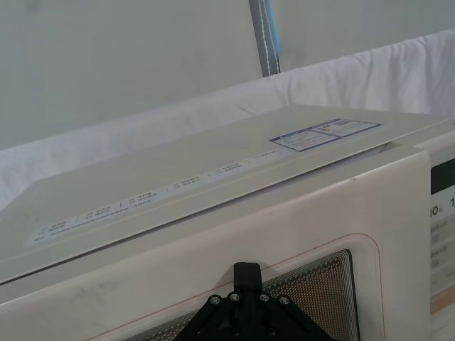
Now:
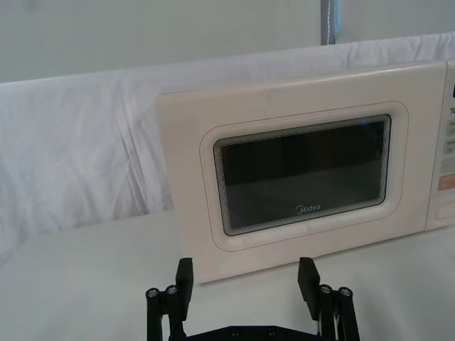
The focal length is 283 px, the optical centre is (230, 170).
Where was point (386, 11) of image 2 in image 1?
[328, 20]
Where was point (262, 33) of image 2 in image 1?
[187, 64]
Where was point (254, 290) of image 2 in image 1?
out of view
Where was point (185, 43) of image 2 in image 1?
[91, 91]
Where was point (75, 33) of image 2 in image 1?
out of view
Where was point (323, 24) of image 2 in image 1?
[258, 44]
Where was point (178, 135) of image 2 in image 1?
out of view
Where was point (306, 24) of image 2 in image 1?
[238, 47]
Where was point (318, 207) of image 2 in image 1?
out of view
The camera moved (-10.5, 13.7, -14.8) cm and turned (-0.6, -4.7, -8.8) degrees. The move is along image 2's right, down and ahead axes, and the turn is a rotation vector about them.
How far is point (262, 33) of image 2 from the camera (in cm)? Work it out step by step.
Same point in image 1: (187, 64)
Lens distortion: small
Corrected for the turn = (187, 64) rotated by (0.6, 4.7, 8.8) degrees = (227, 58)
Disparity in x = 227 - 262 = -35 px
Pixels from centre = 227 - 230 = -3 px
Depth = (focal length * move right - pixels from centre * move ahead) / disparity = (283 * (-10.5) - (-3) * (-14.8)) / (-35) = (-2971.5 - 44.4) / (-35) = -3015.9 / (-35) = 86.2 cm
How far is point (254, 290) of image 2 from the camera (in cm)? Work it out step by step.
Same point in image 1: out of view, so can't triangulate
Depth ~ 37.4 cm
